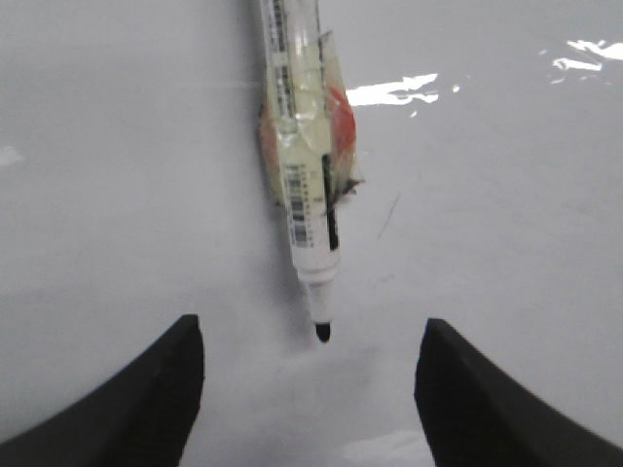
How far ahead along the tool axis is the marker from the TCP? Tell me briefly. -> The marker is 3.1 centimetres ahead.
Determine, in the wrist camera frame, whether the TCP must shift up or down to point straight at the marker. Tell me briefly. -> That's a move up.
